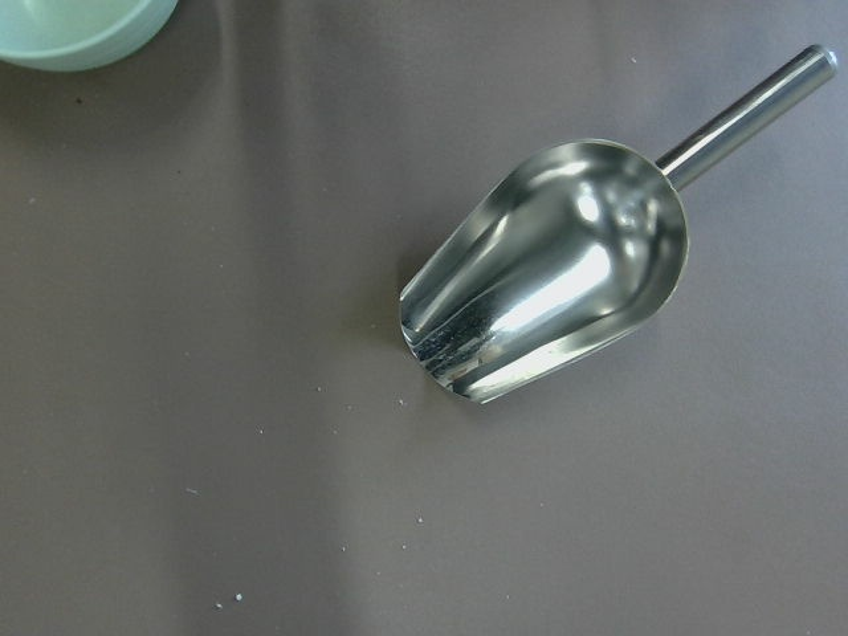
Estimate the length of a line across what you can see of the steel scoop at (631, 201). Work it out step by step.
Real size ≈ 23.9 cm
Edges: (426, 369), (822, 47)
Size in the image = √((822 - 426)² + (369 - 47)²) = 510 px
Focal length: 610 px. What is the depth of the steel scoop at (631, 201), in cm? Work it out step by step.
Depth = focal length × real size / size in the image = 610 × 23.9 / 510 = 28.6 cm
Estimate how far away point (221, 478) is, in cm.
32.1
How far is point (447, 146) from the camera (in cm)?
33.0
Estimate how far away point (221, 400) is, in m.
0.322
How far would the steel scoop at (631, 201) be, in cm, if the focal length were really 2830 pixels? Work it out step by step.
Depth = focal length × real size / size in the image = 2830 × 23.9 / 510 = 132.6 cm
